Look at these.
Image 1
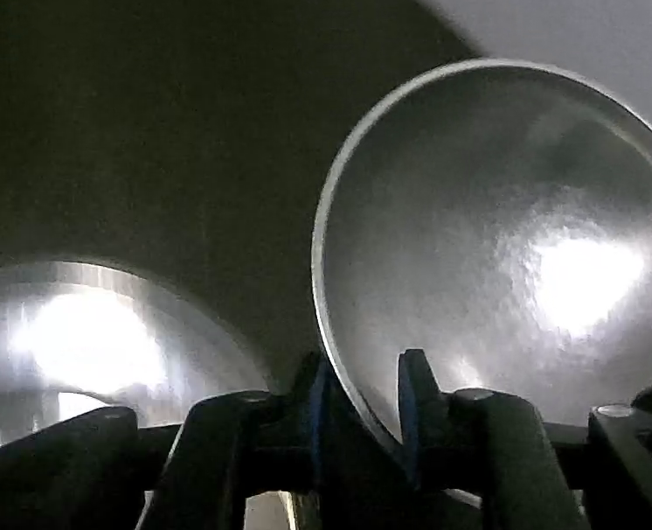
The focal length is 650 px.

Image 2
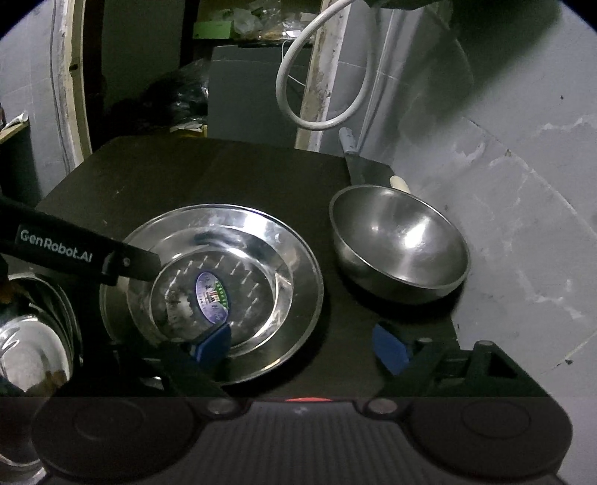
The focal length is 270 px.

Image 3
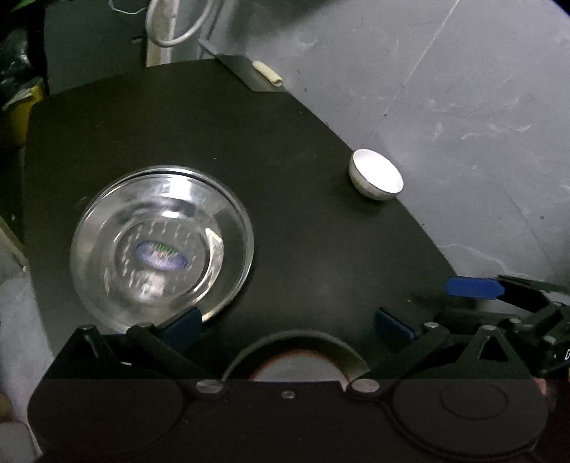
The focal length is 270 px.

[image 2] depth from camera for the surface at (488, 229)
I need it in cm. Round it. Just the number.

19

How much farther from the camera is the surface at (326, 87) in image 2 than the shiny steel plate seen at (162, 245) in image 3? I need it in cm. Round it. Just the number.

32

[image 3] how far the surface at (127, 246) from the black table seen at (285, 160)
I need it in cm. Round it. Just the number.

24

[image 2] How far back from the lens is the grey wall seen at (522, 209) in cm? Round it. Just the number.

15

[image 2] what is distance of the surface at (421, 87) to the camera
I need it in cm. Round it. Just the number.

31

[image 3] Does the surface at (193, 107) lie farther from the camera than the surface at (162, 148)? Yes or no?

yes

